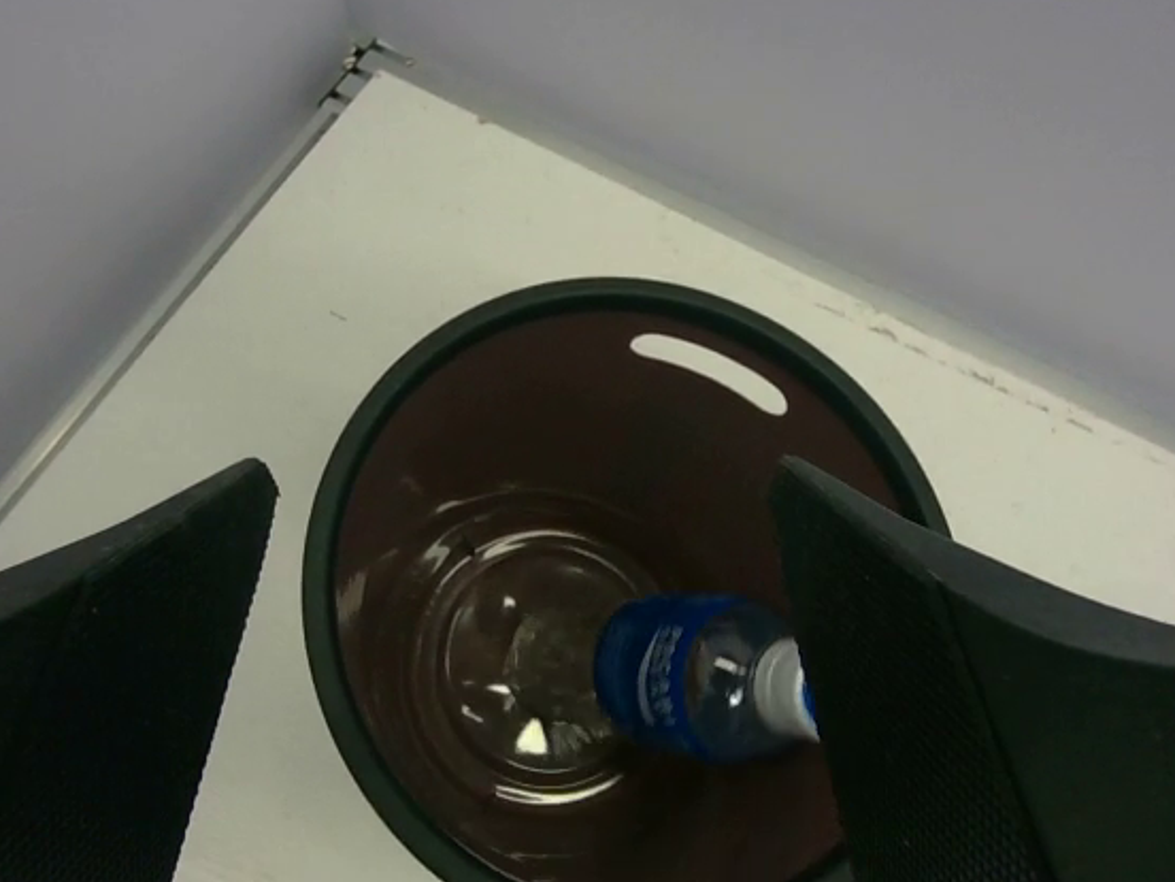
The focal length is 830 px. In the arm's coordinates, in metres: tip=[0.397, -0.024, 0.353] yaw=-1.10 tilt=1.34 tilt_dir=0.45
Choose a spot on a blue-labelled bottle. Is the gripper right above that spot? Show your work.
Blue-labelled bottle: pixel (692, 672)
Spot straight below the gripper: (463, 729)
Error right in the image ≈ 0.075 m
Error up in the image ≈ 0.000 m
Image right, in the arm's axes = (cos(yaw), sin(yaw)) = (cos(-1.10), sin(-1.10)) = (0.454, -0.891)
Image up, in the arm's axes = (-sin(yaw), cos(yaw)) = (0.891, 0.454)
Move = error right × image right + error up × image up = 0.075 × (0.454, -0.891) + 0.000 × (0.891, 0.454) = (0.034, -0.067) m
Target = tip + move = (0.397, -0.024) + (0.034, -0.067) = (0.431, -0.091) m
Length of the move = √(0.034² + (-0.067)²) = 0.075 m
Lined up (within 0.02 m)? 0.075 ≥ 0.02, so no
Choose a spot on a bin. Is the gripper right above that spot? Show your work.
Bin: pixel (320, 548)
Spot straight below the gripper: (463, 729)
Error right in the image ≈ -0.048 m
Error up in the image ≈ 0.021 m
Image right, in the arm's axes = (cos(yaw), sin(yaw)) = (cos(-1.10), sin(-1.10)) = (0.454, -0.891)
Image up, in the arm's axes = (-sin(yaw), cos(yaw)) = (0.891, 0.454)
Move = error right × image right + error up × image up = -0.048 × (0.454, -0.891) + 0.021 × (0.891, 0.454) = (-0.003, 0.052) m
Target = tip + move = (0.397, -0.024) + (-0.003, 0.052) = (0.394, 0.028) m
Length of the move = √((-0.003)² + 0.052²) = 0.052 m
Lined up (within 0.02 m)? 0.052 ≥ 0.02, so no
